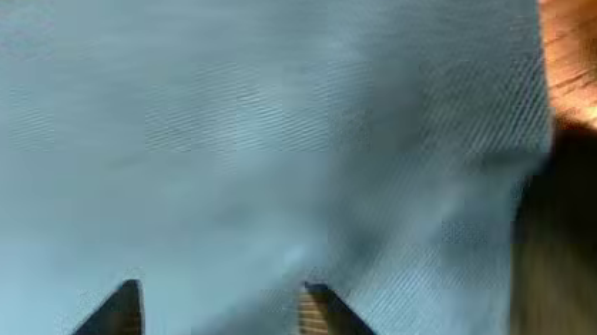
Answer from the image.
From the camera, how far is point [415, 34]?
=> Close to 95 mm.
What's the camera's distance to point [174, 96]?
=> Looks like 103 mm.
Where along the depth axis is point [134, 94], counting from the camera?
=> It's roughly 104 mm from the lens.
Looking at this photo, what's the depth of point [506, 123]?
=> 102 mm, roughly.
distance from camera to point [130, 147]?
=> It's roughly 110 mm from the lens.
How much distance separates the camera from point [103, 170]?
=> Roughly 113 mm.
